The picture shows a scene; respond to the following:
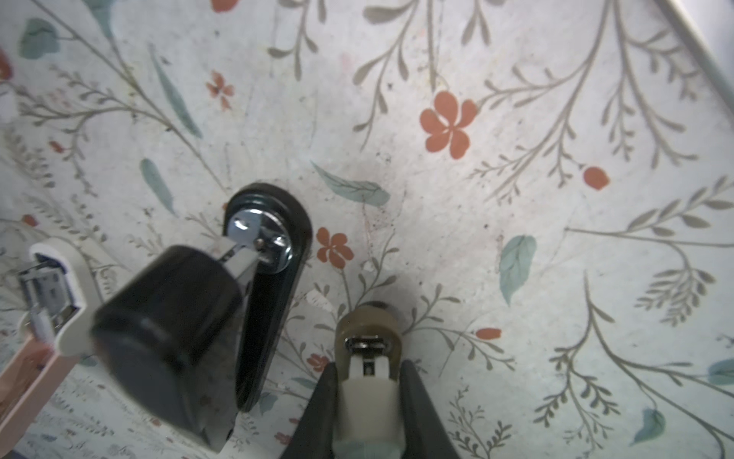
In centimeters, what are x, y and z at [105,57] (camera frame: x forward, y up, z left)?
(9.6, 6.0, 9.7)

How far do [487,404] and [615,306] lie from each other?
0.08 meters

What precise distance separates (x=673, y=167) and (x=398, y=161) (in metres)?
0.08

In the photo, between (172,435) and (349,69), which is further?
(172,435)

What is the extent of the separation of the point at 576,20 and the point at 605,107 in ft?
0.08

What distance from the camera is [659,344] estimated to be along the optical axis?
0.336 ft

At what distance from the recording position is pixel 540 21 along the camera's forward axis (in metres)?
0.07

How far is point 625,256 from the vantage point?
0.09m

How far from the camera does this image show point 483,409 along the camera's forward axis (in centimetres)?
13.8

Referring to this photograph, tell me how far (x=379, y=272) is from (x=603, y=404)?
121 mm

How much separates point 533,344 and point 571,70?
0.10 m

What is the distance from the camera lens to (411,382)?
0.08 metres

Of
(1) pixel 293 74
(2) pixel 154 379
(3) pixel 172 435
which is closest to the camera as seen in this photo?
(2) pixel 154 379

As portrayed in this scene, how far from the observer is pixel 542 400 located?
0.13 meters

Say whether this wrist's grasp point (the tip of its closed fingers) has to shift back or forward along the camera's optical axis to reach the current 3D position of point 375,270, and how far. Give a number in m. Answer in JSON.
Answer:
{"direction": "forward", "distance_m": 0.020}

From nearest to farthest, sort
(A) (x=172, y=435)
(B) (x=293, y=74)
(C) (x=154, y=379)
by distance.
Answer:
1. (C) (x=154, y=379)
2. (B) (x=293, y=74)
3. (A) (x=172, y=435)

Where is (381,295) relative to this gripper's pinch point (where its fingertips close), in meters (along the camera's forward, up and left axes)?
(0.025, 0.022, -0.007)

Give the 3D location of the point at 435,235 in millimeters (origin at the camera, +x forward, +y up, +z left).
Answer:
(101, -2, -26)

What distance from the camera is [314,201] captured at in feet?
0.34

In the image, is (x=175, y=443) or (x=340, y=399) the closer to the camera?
(x=340, y=399)

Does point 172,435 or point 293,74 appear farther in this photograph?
point 172,435

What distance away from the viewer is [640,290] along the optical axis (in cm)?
9.5

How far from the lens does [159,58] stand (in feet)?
0.30

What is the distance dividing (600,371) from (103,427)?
410mm

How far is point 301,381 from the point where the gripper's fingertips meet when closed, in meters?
0.09

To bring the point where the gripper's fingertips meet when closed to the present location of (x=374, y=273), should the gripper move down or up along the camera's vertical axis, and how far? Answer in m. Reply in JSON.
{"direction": "up", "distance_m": 0.033}

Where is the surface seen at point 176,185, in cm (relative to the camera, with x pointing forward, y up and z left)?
(11.4, 1.8, 8.5)
